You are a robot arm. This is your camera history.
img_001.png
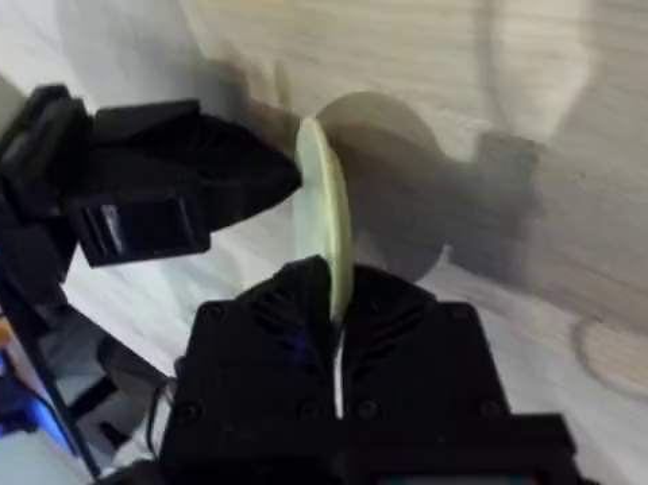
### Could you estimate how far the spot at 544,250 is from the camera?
Roughly 200 mm.

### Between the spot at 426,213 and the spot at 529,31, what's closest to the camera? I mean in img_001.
The spot at 529,31.

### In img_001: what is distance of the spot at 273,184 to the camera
Roughly 232 mm.

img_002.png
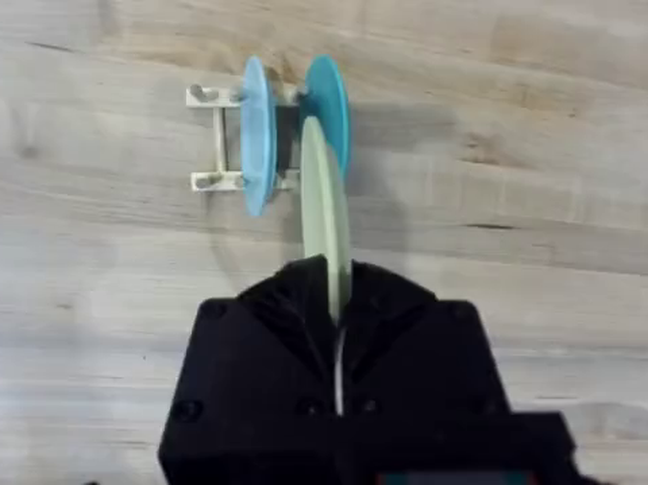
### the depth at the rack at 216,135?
Roughly 410 mm.

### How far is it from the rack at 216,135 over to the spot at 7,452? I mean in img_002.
Roughly 331 mm.

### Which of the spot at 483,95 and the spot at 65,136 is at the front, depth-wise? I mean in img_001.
The spot at 483,95.

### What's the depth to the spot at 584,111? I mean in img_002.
Roughly 465 mm.

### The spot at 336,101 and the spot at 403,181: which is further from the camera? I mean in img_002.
The spot at 403,181.

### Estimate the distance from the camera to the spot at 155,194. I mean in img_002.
Roughly 420 mm.

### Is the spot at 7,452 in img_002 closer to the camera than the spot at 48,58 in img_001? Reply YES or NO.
NO.

